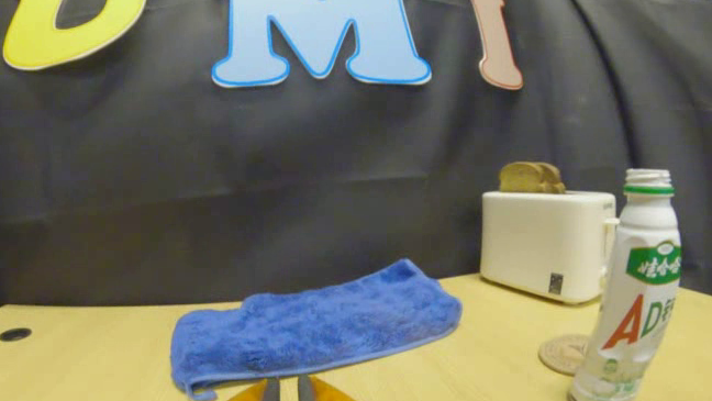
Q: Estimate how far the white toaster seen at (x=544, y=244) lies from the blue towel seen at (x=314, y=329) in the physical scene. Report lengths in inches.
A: 13.7 inches.
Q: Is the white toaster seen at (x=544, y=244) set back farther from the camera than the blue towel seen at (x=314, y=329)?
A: Yes.
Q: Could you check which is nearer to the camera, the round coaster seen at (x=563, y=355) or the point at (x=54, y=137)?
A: The round coaster seen at (x=563, y=355).
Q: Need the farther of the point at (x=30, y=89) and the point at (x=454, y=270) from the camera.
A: The point at (x=454, y=270).
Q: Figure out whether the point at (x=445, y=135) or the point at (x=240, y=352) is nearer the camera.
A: The point at (x=240, y=352).
